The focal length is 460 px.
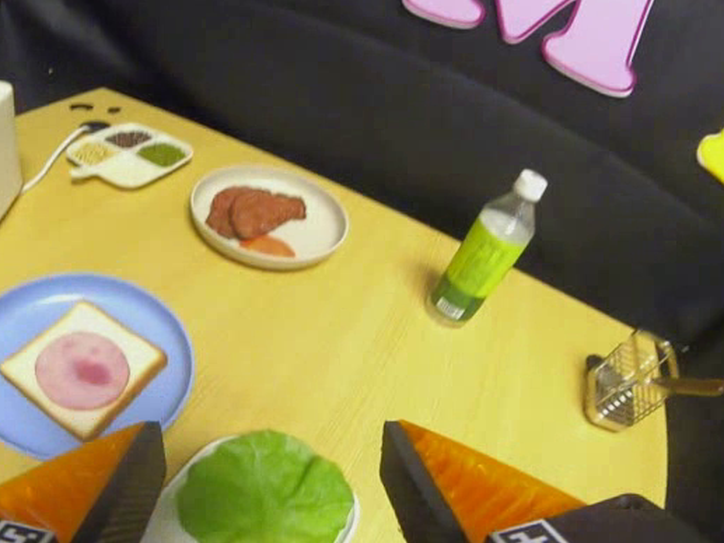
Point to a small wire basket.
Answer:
[632,379]

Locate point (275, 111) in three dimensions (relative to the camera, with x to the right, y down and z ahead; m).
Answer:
(-0.138, -0.307, 0.713)

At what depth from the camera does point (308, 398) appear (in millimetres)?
386

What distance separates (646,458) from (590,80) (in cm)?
55.1

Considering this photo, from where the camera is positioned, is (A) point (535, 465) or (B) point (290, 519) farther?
(A) point (535, 465)

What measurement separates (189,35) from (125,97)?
201 millimetres

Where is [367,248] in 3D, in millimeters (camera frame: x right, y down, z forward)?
(8, -33, 584)

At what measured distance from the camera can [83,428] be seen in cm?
26.6

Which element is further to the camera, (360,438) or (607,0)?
(607,0)

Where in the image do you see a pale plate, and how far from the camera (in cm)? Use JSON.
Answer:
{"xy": [319, 247], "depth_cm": 54.4}

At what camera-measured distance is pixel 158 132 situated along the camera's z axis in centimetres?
63.7

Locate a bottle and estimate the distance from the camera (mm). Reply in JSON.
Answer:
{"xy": [488, 251], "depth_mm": 453}

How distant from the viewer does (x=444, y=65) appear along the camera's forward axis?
581 mm

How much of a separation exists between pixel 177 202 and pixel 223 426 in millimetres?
340

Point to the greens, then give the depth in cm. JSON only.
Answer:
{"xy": [265, 508], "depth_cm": 27.7}

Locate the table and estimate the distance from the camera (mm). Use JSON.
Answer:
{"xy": [331, 356], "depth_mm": 431}

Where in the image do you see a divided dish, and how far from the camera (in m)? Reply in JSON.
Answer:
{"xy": [132, 153], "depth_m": 0.566}

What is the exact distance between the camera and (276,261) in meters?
0.485

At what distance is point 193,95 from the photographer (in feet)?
2.435

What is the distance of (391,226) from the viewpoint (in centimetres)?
64.3

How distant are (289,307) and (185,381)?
0.154m

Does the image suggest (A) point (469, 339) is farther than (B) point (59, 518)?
Yes

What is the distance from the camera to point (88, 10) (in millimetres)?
678
